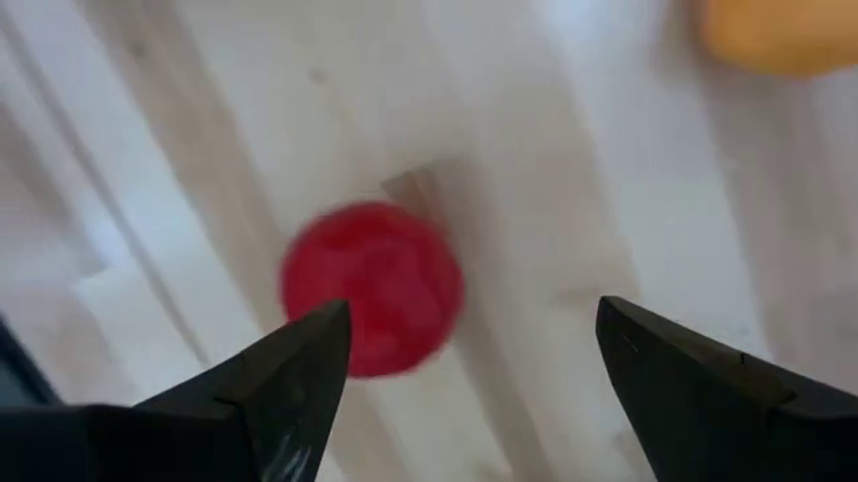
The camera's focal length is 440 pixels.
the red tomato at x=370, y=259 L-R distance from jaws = 33 mm left.
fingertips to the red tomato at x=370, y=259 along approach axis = 46 mm.
